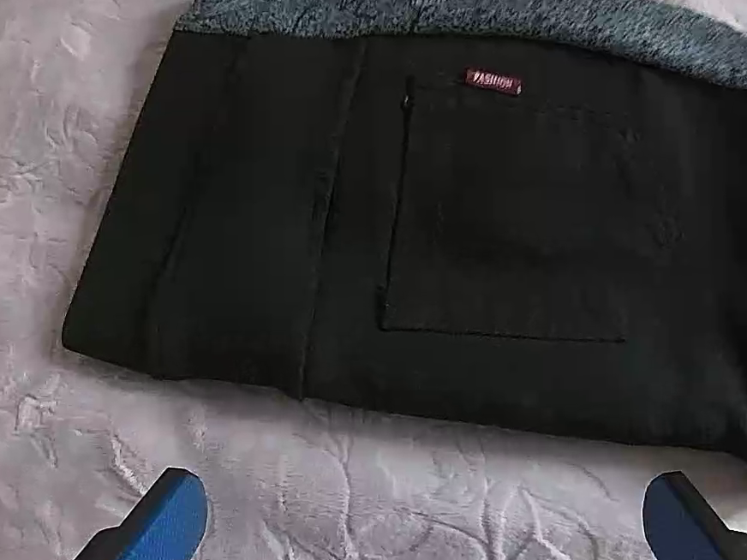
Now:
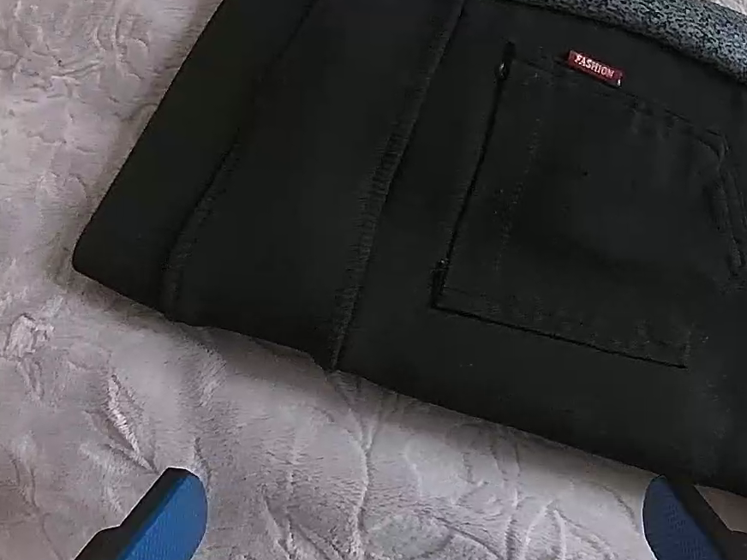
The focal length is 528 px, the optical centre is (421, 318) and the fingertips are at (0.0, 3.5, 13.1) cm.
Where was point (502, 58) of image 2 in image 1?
[406, 90]
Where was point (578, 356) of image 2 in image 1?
[523, 348]
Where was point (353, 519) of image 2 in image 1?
[342, 525]
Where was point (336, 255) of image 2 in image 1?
[287, 298]
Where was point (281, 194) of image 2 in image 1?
[230, 252]
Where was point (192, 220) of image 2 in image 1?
[156, 289]
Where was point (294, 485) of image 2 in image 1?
[286, 504]
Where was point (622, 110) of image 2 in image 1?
[525, 114]
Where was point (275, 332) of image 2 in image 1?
[249, 374]
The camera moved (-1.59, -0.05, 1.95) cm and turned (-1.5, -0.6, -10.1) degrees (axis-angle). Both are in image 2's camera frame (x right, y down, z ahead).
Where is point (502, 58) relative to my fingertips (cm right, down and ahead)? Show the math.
Same point in image 1: (406, 90)
Lens distortion: too large to triangulate
Depth by eye ≈ 16.7 cm
Right of the camera ≈ 2.8 cm
Down from the camera ≈ -9.1 cm
Offset = (right, down, depth) - fingertips = (2.8, -9.1, 16.7) - (0.0, 3.5, 13.1) = (2.8, -12.6, 3.6) cm
Between the fingers? no
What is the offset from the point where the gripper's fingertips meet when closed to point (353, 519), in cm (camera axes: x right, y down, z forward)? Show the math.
Same point in image 1: (342, 525)
Lens distortion: too large to triangulate
Depth by eye ≈ 15.5 cm
Right of the camera ≈ -2.1 cm
Down from the camera ≈ 6.3 cm
Offset = (right, down, depth) - fingertips = (-2.1, 6.3, 15.5) - (0.0, 3.5, 13.1) = (-2.1, 2.8, 2.4) cm
Between the fingers? no
